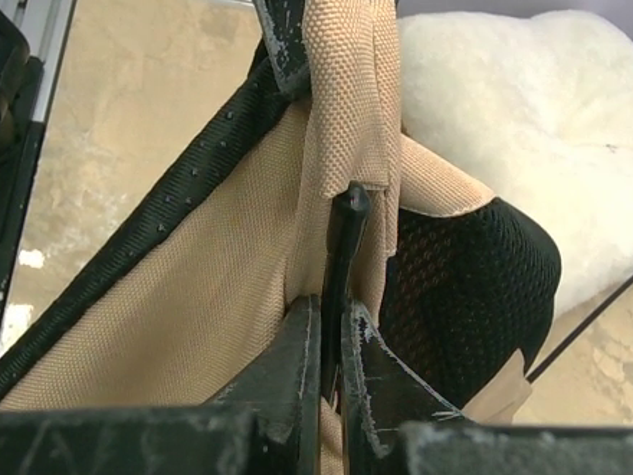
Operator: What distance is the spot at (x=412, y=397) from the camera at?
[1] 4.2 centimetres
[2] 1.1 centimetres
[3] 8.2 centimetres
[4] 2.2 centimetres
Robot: [3] 8.2 centimetres
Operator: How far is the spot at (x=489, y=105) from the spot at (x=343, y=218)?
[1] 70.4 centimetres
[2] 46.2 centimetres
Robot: [2] 46.2 centimetres
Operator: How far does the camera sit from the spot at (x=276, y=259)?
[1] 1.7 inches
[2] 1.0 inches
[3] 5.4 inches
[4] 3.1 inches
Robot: [3] 5.4 inches
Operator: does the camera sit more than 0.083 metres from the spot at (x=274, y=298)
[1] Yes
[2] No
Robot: [1] Yes
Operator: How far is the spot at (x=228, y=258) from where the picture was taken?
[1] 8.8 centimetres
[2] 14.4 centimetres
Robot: [2] 14.4 centimetres
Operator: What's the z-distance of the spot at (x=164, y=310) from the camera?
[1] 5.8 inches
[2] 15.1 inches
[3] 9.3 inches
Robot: [1] 5.8 inches
